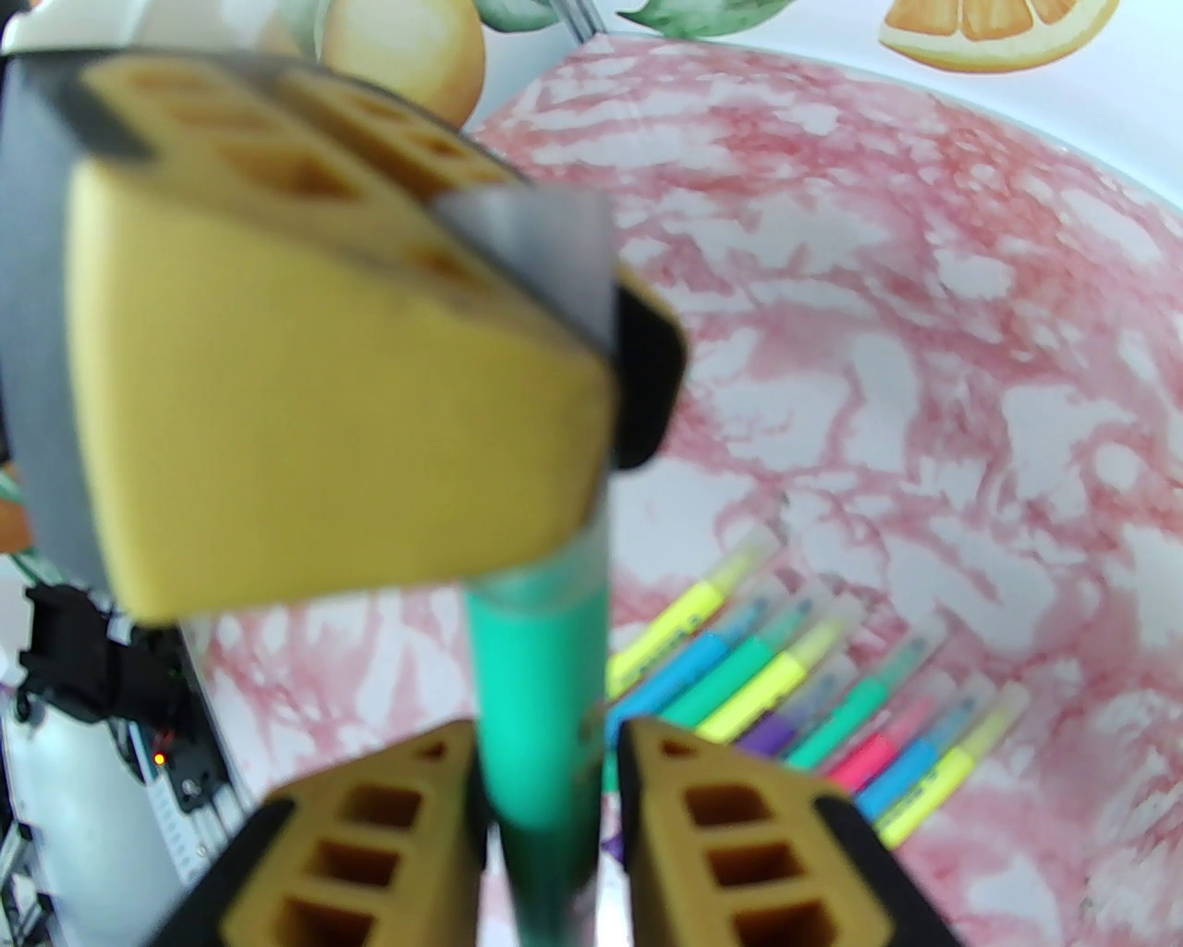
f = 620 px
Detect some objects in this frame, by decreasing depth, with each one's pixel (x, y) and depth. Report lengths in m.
yellow highlighter: [682, 619], 0.254 m
blue highlighter: [704, 653], 0.241 m
yellow highlighter: [768, 689], 0.222 m
purple highlighter: [772, 734], 0.214 m
pink highlighter: [870, 756], 0.189 m
blue highlighter: [914, 763], 0.180 m
yellow highlighter: [949, 773], 0.171 m

